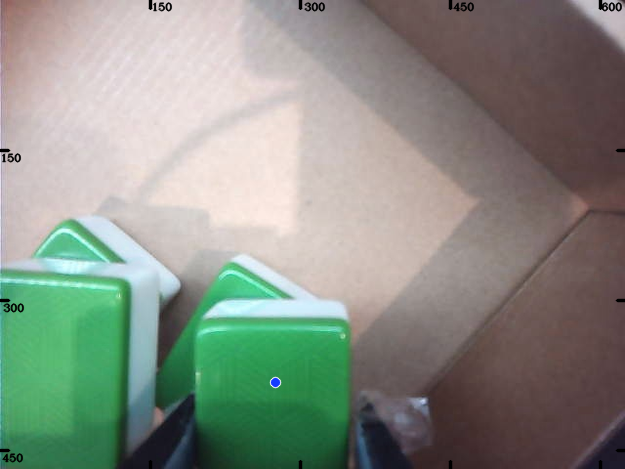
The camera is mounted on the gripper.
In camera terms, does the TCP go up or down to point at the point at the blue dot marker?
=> Up.
